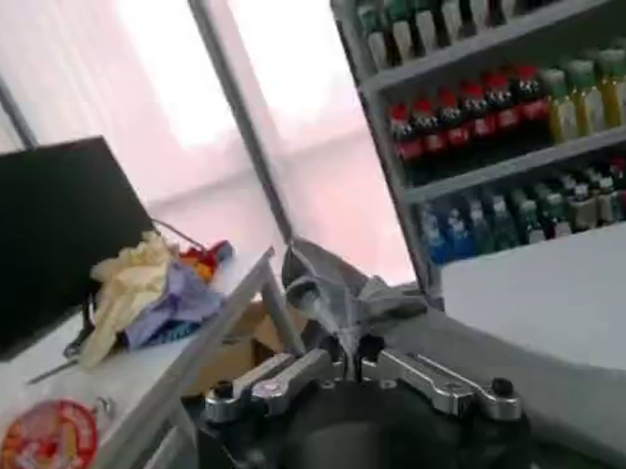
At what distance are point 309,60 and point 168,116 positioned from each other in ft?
2.502

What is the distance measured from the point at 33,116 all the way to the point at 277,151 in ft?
4.496

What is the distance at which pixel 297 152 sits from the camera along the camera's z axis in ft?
6.615

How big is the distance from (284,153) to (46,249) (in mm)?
1337

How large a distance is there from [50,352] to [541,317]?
0.958 meters

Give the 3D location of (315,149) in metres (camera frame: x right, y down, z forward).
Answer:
(0.013, -0.399, 1.991)

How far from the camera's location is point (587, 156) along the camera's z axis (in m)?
1.344

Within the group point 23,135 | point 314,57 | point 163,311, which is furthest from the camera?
point 23,135

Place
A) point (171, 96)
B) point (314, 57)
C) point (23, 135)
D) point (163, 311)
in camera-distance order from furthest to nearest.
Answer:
point (23, 135) → point (171, 96) → point (314, 57) → point (163, 311)

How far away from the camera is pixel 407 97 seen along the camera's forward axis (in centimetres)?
153.6

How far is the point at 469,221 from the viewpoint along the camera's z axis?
52.99 inches

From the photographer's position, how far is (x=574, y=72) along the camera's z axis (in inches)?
44.93

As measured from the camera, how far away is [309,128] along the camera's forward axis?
1.962 meters

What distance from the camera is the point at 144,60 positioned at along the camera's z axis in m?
2.033

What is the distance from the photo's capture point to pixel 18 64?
2.200 m

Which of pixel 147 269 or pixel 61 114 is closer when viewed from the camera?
pixel 147 269

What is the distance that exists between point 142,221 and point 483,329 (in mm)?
925

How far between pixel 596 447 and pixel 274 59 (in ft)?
6.266

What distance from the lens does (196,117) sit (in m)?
2.078

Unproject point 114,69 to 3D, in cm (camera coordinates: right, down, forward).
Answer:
(-97.5, -81.0, 208.7)

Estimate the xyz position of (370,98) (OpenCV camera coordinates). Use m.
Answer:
(0.158, -0.372, 1.153)

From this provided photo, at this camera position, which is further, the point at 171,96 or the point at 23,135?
the point at 23,135
